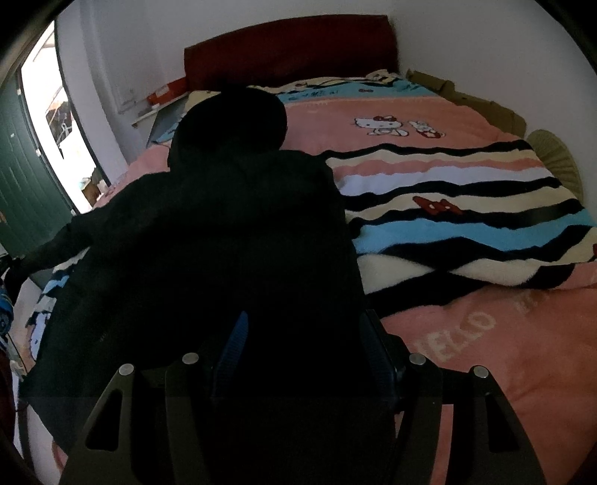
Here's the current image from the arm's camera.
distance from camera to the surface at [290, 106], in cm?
82.0 cm

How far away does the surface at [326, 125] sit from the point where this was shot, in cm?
60.4 cm

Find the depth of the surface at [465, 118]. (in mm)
528 mm

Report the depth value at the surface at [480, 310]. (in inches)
6.5 in

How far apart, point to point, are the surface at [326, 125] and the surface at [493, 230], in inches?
21.4 in

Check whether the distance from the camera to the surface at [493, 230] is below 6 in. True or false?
False

